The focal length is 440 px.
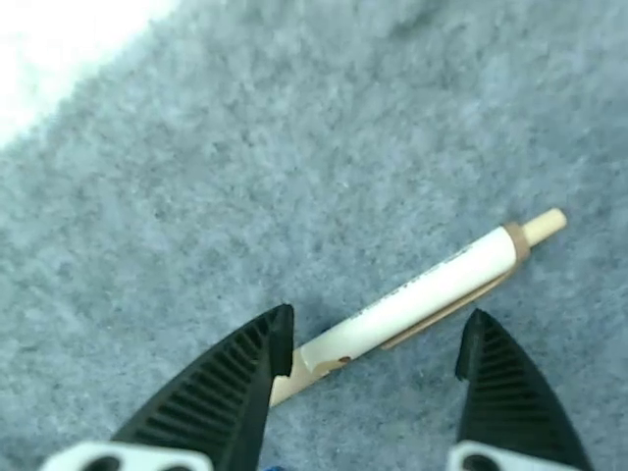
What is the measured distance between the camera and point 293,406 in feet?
0.473

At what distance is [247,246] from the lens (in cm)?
12.0

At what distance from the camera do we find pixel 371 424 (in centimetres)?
14.7

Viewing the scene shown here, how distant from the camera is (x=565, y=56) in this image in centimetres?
9.9

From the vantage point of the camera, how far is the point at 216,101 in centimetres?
10.4

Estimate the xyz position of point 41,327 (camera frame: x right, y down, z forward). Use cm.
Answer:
(-8.4, 2.7, 13.2)

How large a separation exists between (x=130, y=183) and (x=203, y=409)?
0.060m

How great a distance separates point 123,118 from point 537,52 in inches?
3.81

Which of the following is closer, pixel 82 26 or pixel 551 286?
pixel 82 26

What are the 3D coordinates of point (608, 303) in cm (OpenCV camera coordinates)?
(8.1, 1.9, 12.7)

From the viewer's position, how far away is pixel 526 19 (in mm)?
96

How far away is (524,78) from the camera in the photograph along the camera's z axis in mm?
102

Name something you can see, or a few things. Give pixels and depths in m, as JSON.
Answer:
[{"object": "beige pen", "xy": [432, 285], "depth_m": 0.116}]

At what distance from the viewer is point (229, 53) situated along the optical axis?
3.94 inches

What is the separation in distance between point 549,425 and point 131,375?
4.62 inches

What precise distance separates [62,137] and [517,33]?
4.29 inches
